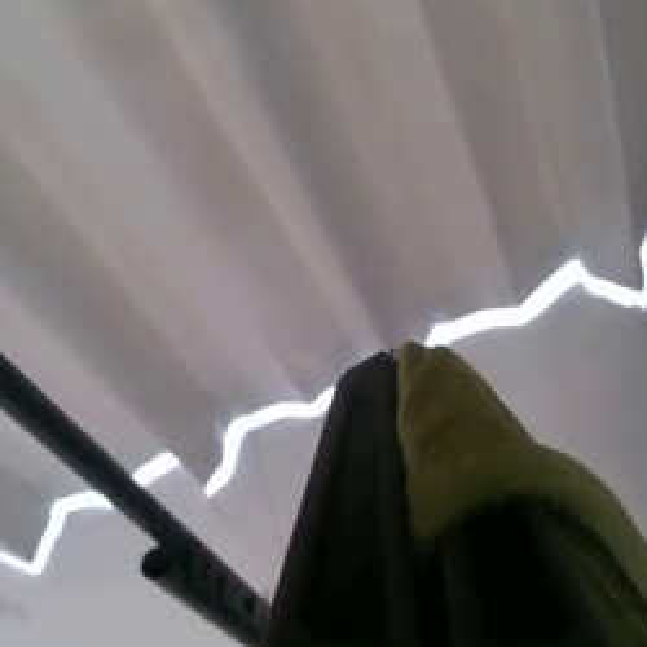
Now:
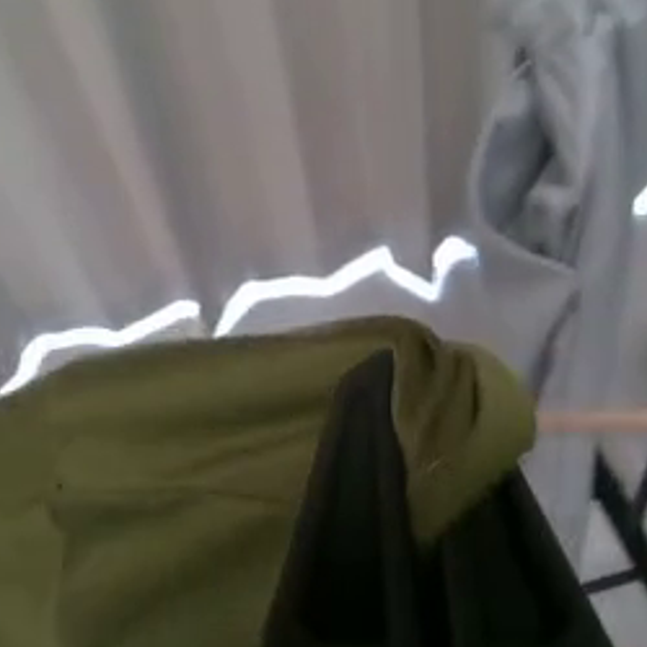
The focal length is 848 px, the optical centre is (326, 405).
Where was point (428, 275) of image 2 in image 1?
[636, 281]
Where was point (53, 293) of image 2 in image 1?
[241, 373]
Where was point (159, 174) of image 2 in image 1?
[333, 239]
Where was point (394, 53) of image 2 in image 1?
[572, 51]
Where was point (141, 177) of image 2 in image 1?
[315, 245]
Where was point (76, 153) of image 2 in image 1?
[246, 237]
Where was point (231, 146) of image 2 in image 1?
[405, 192]
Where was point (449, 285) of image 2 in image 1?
out of view
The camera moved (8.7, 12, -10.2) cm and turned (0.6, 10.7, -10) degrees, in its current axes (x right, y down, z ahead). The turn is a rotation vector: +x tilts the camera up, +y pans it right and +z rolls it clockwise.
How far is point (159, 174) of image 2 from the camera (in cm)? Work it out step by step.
Same point in image 1: (333, 239)
Lens distortion: small
With the camera's turn undone = (333, 239) rotated by (-0.6, -10.7, 10) degrees = (203, 236)
Disparity in y = 236 − 174 = 62 px
Pixels from centre = 236 − 405 = -169 px
Depth = (focal length × move down − pixels from centre × move ahead) ÷ disparity = (848 × 12 − (-169) × (-10.2)) ÷ 62 = (10176 − 1723.8) ÷ 62 = 8452.2 ÷ 62 = 136.3 cm
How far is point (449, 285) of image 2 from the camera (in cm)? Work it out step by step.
Same point in image 1: out of view, so can't triangulate
Depth ≈ 159.7 cm
